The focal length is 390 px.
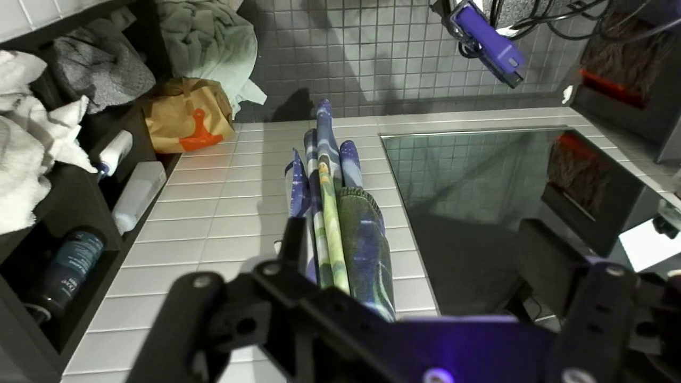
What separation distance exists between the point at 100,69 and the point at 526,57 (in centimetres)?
125.4

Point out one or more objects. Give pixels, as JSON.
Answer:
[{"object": "mirror", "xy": [457, 192]}]

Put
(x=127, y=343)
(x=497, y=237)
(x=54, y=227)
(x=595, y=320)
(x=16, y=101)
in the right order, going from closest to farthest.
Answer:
(x=595, y=320) < (x=16, y=101) < (x=127, y=343) < (x=54, y=227) < (x=497, y=237)

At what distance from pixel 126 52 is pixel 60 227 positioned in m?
0.37

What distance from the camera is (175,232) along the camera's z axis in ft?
2.89

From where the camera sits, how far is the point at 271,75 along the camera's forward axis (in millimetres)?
1296

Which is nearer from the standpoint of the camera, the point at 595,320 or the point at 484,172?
the point at 595,320

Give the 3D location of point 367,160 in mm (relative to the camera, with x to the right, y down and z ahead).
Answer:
(79, -92, 1157)

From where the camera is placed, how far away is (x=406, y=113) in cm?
141.5

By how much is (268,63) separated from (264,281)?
1.26 metres

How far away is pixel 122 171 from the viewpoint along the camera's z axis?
91.0 centimetres

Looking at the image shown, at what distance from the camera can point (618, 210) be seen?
1.21 m

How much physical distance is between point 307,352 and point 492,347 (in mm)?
44

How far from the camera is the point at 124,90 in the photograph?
79.9 cm

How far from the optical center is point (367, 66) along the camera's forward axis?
1.29 m

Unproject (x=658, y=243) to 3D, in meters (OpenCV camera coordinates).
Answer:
(0.945, 0.155, 1.160)

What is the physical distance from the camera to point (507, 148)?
1.53 m

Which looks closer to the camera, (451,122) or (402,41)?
(402,41)
